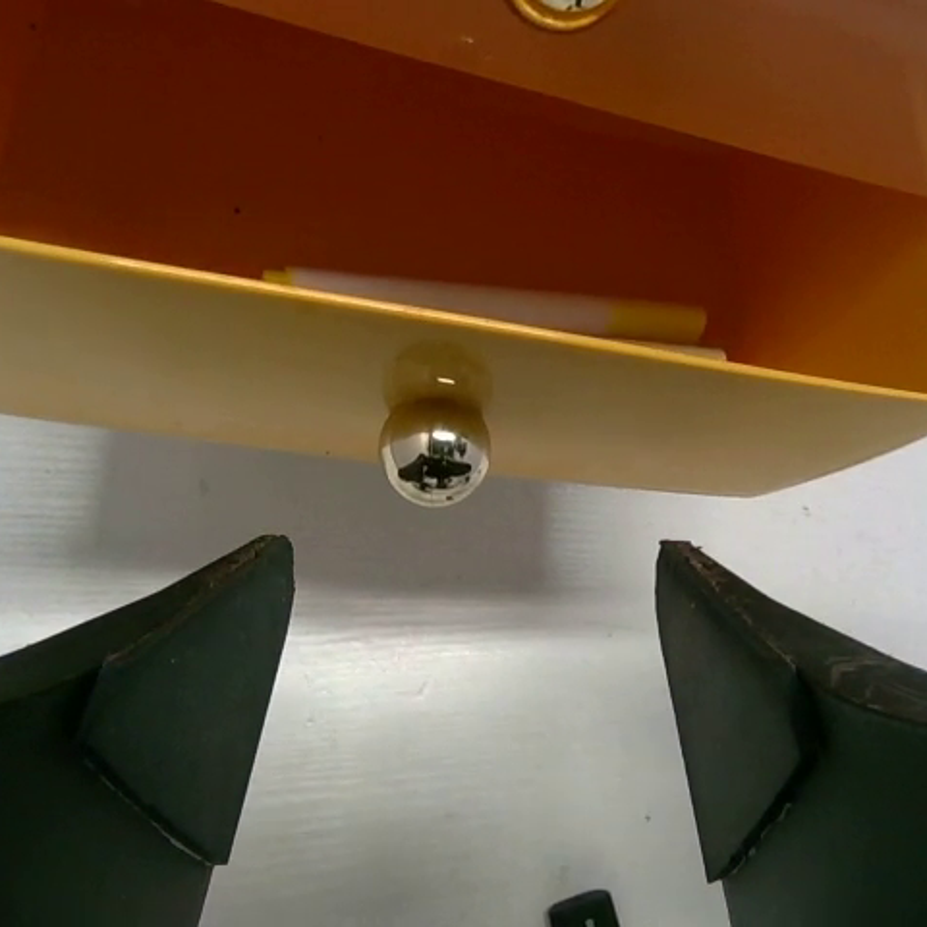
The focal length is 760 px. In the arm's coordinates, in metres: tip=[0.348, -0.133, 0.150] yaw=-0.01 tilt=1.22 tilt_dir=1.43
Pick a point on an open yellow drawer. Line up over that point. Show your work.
Open yellow drawer: pixel (705, 416)
Where the gripper would land: (359, 627)
Offset right in the image ≈ 0.047 m
Offset up in the image ≈ 0.030 m
Image right, in the arm's axes = (cos(yaw), sin(yaw)) = (cos(-0.01), sin(-0.01)) = (1.000, -0.010)
Image up, in the arm's axes = (-sin(yaw), cos(yaw)) = (0.010, 1.000)
Move = offset right × image right + offset up × image up = 0.047 × (1.000, -0.010) + 0.030 × (0.010, 1.000) = (0.047, 0.030) m
Target = tip + move = (0.348, -0.133) + (0.047, 0.030) = (0.395, -0.103) m
Length of the move = √(0.047² + 0.030²) = 0.056 m
Already lined up (within 0.02 m)? 0.056 ≥ 0.02, so no
